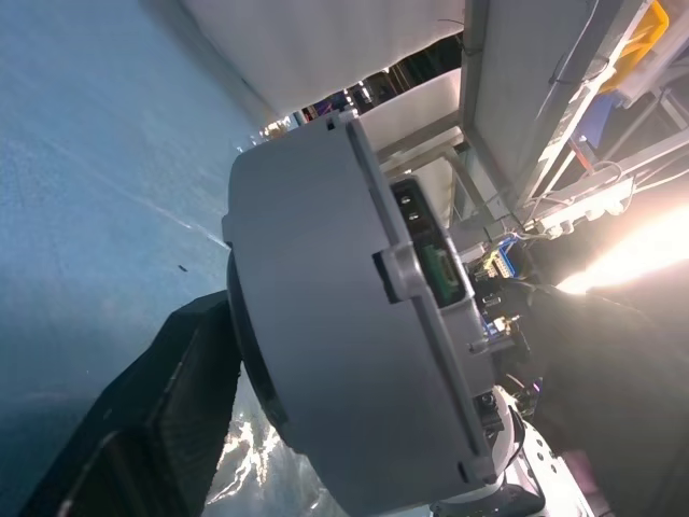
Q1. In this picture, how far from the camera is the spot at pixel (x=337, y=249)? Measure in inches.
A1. Roughly 3 in.

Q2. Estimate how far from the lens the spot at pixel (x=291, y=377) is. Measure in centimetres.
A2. The depth is 7 cm.

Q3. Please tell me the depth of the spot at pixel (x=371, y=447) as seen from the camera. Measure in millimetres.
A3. It's roughly 75 mm from the lens.

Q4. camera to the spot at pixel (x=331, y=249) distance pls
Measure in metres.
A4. 0.07 m, roughly.

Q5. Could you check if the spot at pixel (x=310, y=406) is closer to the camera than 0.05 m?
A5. No.

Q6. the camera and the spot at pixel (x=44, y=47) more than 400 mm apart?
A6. No.

